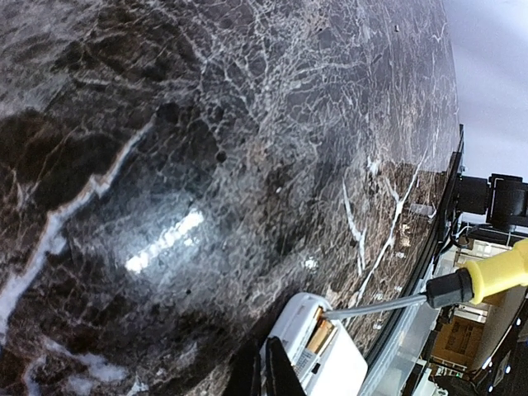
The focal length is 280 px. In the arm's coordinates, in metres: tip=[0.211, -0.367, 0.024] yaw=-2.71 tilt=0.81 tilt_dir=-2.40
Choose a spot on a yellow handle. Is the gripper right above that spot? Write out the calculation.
Yellow handle: at (499, 272)
Where the gripper would land: (243, 336)
Offset right in the picture: about 0.064 m
Offset up in the picture: about 0.024 m
Picture right, in the arm's axes = (cos(yaw), sin(yaw)) = (cos(-2.71), sin(-2.71)) = (-0.908, -0.418)
Picture up, in the arm's axes = (-sin(yaw), cos(yaw)) = (0.418, -0.908)
Move = offset right * picture right + offset up * picture up = 0.064 * (-0.908, -0.418) + 0.024 * (0.418, -0.908) = (-0.048, -0.049) m
New position = tip + move = (0.211, -0.367) + (-0.048, -0.049) = (0.163, -0.416) m
Length of the move = sqrt((-0.048)^2 + (-0.049)^2) = 0.069 m
Lined up (within 0.02 m)? 0.069 >= 0.02, so no
